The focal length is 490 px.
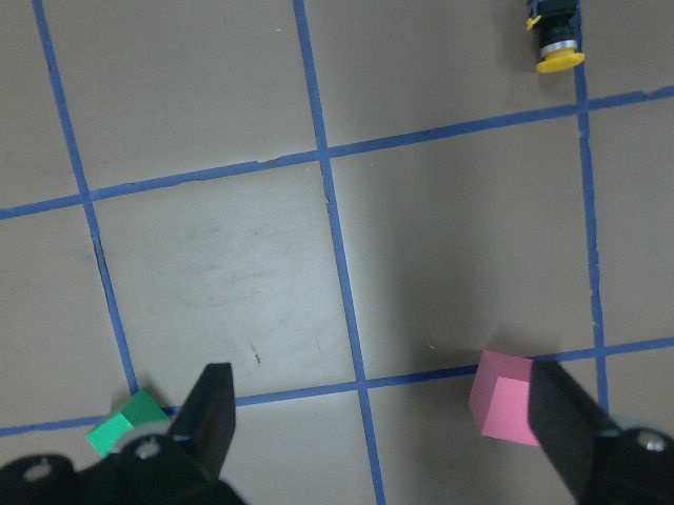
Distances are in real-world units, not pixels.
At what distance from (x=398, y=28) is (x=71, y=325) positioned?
0.39 meters

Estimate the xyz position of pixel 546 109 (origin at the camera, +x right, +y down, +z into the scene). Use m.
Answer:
(0.174, -0.123, 0.427)

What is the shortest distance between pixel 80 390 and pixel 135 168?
0.673 ft

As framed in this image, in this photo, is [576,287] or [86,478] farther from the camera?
[576,287]

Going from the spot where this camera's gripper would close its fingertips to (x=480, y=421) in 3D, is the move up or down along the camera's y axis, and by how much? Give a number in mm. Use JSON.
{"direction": "down", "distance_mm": 101}

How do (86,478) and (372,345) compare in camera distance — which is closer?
(86,478)

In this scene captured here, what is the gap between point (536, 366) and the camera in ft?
0.46

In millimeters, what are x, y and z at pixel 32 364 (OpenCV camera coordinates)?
(-281, 102, 441)

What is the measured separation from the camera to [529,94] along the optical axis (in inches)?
16.81

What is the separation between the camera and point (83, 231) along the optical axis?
436 mm

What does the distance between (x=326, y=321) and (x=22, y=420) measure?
0.29 meters

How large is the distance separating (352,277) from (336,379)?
0.09m

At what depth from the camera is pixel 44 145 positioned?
43.4cm

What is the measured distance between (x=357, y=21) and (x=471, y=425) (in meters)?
0.37

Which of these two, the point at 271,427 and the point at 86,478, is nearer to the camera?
the point at 86,478

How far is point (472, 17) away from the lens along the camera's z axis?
16.74 inches

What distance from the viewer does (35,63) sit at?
43.1cm

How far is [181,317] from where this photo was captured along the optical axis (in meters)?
0.44

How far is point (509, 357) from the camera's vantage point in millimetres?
430

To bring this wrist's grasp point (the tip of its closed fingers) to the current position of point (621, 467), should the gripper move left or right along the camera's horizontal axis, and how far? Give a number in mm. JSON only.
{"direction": "right", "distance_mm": 39}

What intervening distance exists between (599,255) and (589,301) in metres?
0.04

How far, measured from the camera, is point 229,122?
43.1cm

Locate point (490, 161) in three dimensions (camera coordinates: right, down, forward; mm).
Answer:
(126, -78, 429)

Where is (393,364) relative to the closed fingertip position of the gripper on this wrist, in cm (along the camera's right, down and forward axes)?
(3.1, 6.2, 27.7)

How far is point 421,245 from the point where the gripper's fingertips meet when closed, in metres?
0.28
